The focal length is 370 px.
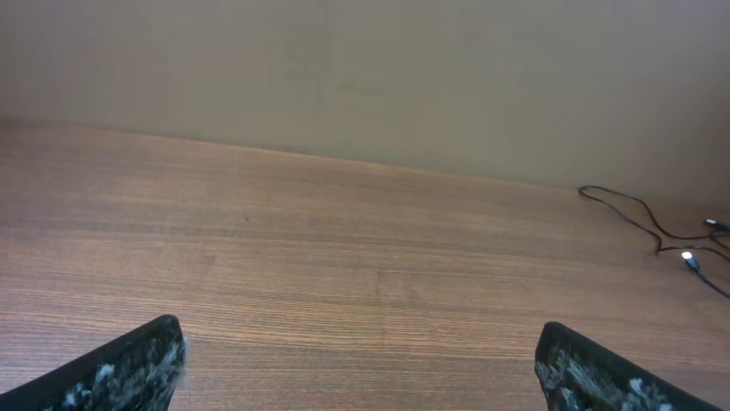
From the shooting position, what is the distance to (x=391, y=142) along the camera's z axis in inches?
24.68

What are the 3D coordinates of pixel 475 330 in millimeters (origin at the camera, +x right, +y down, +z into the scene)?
(101, 114, 341)

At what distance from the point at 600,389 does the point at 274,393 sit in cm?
23.6

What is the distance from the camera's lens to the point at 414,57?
56.0 cm

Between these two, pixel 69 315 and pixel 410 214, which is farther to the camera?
pixel 410 214

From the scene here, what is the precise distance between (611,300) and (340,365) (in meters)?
0.324

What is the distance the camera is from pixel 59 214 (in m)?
0.382

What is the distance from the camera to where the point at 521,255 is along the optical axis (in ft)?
1.520

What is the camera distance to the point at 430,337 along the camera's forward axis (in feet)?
1.065

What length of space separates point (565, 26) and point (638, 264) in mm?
360

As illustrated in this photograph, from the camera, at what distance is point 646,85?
606mm

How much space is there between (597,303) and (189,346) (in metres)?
0.409

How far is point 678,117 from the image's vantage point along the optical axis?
0.639m

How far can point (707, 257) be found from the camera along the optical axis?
541mm

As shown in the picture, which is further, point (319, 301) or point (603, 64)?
point (603, 64)

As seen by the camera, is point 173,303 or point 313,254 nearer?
point 173,303

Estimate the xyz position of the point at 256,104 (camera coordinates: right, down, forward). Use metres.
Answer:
(-0.171, -0.159, 0.576)

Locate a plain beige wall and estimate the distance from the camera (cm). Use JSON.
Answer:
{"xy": [365, 69], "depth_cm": 56.3}
